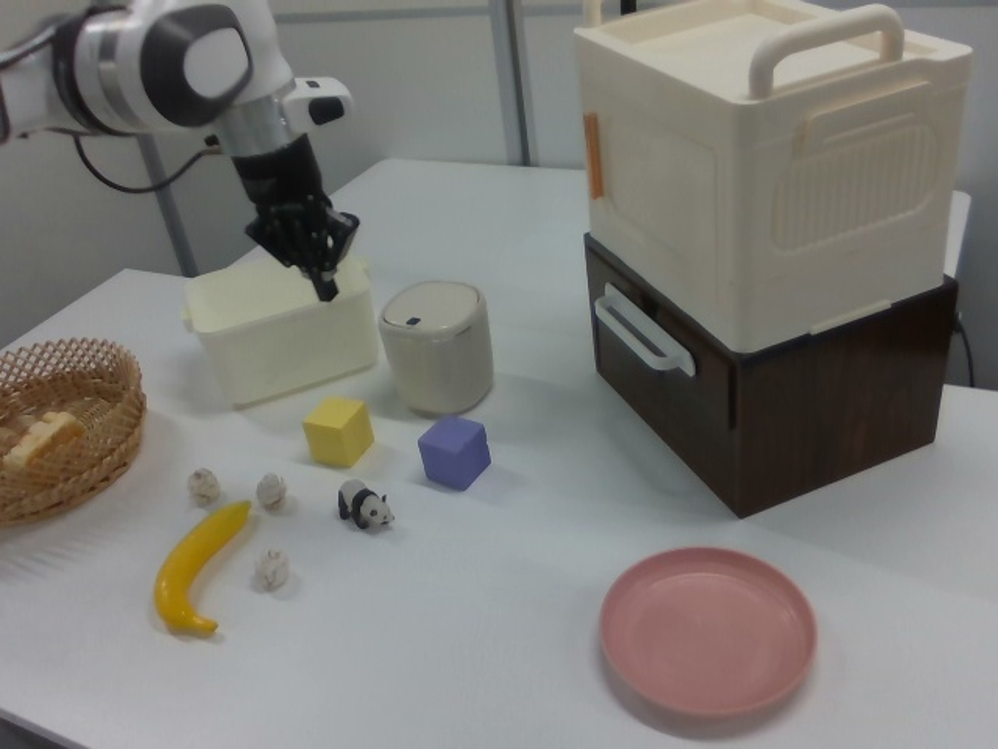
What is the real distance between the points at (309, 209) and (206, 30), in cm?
21.0
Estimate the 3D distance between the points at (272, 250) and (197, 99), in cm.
24.1
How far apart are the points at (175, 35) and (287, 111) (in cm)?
13.6
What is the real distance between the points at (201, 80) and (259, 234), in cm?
23.5
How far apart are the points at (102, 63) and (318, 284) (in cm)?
31.0
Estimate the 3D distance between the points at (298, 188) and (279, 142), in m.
0.049
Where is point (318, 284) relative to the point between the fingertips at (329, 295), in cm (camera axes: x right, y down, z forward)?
-0.8, -1.0, -2.0
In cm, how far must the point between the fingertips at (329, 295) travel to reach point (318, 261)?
5.4
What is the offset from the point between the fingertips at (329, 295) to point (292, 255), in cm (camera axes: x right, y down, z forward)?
-3.4, -4.0, -2.5
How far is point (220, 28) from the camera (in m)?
0.764
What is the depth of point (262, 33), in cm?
82.3
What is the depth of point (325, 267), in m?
0.972
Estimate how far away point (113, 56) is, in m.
0.741
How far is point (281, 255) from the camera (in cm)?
97.8
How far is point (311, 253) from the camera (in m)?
0.953
